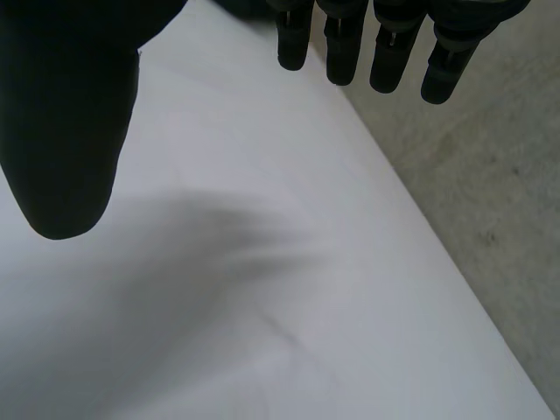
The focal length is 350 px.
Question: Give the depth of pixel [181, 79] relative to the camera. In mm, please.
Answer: 337

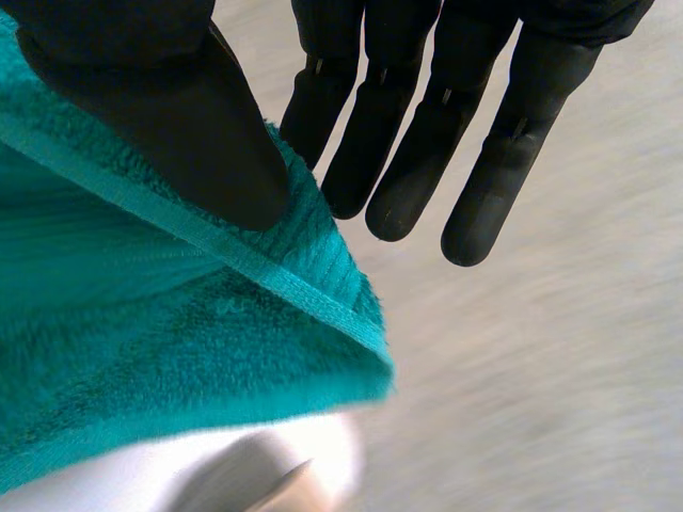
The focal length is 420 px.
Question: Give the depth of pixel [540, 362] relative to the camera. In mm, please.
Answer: 561

